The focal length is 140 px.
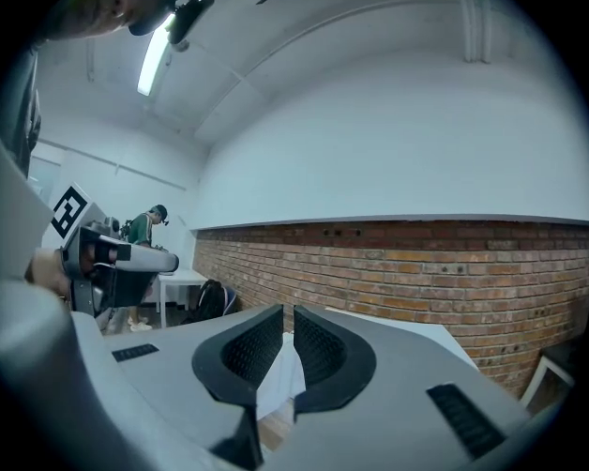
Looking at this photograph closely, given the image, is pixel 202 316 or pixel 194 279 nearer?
pixel 202 316

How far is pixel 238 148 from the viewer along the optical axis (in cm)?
153.7

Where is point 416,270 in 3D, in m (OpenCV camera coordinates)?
(0.596, 0.174, 0.559)

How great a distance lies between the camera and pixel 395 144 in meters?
0.588

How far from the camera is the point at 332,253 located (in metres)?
0.826

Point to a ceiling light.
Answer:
(153, 60)

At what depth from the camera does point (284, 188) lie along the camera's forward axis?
0.967 metres

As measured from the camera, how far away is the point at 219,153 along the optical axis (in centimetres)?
191.5

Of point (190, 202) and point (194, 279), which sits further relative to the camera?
point (190, 202)

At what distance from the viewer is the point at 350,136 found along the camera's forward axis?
744 millimetres

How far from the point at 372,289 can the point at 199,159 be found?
10.258 ft

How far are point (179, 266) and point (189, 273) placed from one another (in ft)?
1.366

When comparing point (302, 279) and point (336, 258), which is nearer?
point (336, 258)

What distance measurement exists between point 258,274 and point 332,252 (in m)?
0.649

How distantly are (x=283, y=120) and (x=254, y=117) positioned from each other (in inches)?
28.91

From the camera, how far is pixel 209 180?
6.172ft

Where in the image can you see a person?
[147,228]

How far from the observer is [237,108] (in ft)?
4.930

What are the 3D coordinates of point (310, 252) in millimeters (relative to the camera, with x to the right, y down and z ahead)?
(106, 112, 907)
